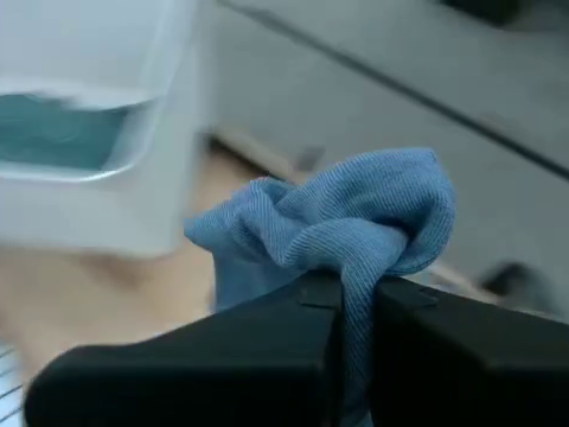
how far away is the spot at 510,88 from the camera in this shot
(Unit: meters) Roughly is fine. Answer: Depth: 1.99 meters.
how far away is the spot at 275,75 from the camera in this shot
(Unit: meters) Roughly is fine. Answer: Depth: 2.02 meters.
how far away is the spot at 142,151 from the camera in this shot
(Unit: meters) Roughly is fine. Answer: Depth: 0.30 meters.
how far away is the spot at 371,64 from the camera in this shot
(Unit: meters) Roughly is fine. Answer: Depth: 2.09 meters.
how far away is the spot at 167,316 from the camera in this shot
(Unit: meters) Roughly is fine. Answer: Depth: 0.44 meters.
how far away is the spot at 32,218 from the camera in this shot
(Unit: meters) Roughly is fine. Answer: Depth: 0.38 meters.
